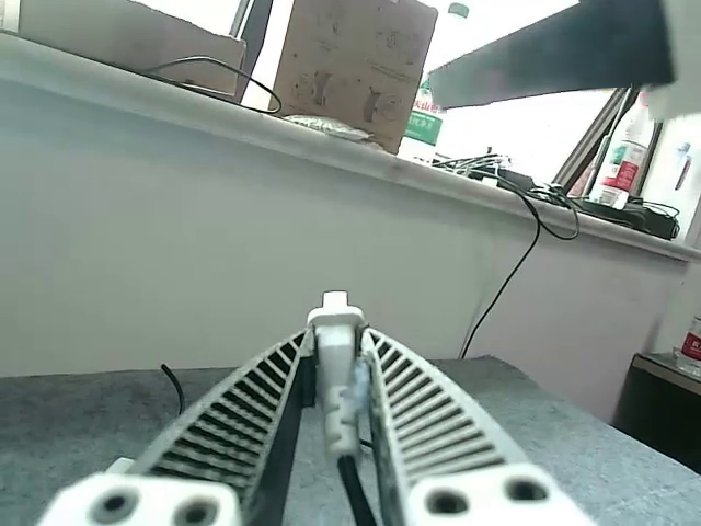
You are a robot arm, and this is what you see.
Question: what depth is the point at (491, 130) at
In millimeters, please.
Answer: 909 millimeters

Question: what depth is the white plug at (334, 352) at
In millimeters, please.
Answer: 126 millimeters

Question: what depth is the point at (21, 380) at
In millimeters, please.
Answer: 415 millimeters

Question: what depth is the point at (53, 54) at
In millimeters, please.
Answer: 342 millimeters

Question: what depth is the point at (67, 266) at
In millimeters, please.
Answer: 417 millimeters

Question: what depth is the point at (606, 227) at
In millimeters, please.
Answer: 799 millimeters

